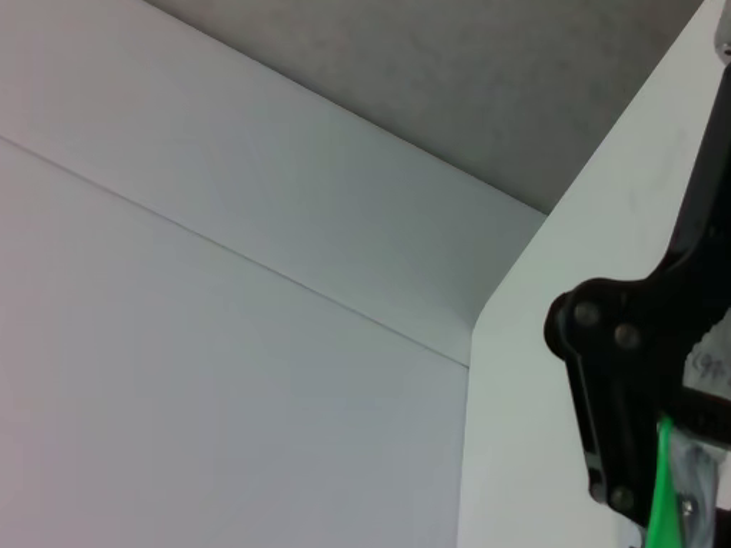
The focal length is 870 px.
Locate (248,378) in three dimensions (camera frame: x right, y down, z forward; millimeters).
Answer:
(-87, 77, 644)

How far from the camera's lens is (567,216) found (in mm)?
753

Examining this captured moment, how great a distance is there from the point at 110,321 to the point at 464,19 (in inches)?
24.68

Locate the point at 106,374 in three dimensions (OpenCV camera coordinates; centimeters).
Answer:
(-17.1, 6.6, 57.9)

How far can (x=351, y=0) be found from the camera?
1.054 m

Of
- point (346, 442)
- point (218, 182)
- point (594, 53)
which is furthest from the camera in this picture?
point (594, 53)

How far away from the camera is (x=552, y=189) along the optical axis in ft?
3.836

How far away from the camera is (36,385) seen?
0.542 metres

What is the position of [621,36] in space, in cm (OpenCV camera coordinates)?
(30.5, -28.3, 104.8)

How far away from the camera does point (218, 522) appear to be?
1.737ft

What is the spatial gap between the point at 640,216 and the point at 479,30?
0.533 metres

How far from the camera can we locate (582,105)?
1.102m

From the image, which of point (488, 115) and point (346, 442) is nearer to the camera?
point (346, 442)

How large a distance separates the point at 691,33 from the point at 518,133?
1.531 feet

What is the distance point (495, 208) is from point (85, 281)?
2.013 feet

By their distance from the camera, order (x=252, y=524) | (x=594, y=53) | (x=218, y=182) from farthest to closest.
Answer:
(x=594, y=53)
(x=218, y=182)
(x=252, y=524)

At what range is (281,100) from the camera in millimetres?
1049

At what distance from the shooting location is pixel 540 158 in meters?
1.146

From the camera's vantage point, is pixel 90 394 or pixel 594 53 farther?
pixel 594 53

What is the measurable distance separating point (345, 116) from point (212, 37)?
7.47 inches

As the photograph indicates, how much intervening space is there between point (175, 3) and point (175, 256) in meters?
0.485

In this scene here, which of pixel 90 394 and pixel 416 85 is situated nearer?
pixel 90 394

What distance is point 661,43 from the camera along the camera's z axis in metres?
1.049
